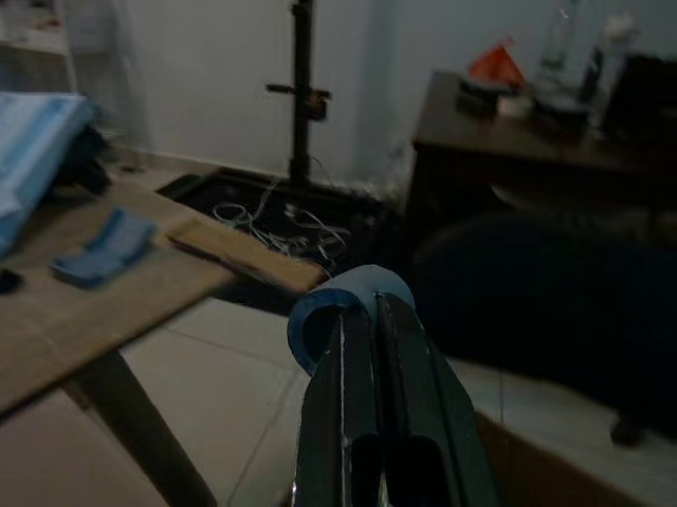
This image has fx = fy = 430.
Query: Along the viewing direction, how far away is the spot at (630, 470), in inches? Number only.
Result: 38.9
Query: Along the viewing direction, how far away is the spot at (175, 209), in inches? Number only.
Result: 17.3
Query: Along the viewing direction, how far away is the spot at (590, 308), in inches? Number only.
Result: 18.2
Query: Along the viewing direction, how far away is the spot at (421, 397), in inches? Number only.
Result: 2.9
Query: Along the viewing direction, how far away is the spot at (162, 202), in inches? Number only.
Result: 17.9
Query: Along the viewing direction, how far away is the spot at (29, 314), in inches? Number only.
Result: 11.5
